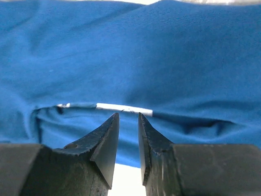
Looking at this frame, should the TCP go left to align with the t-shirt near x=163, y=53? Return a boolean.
false

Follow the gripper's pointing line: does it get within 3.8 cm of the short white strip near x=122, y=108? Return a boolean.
true

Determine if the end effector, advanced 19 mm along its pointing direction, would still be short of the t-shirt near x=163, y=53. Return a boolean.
true

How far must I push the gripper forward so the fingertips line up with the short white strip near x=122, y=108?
22 mm

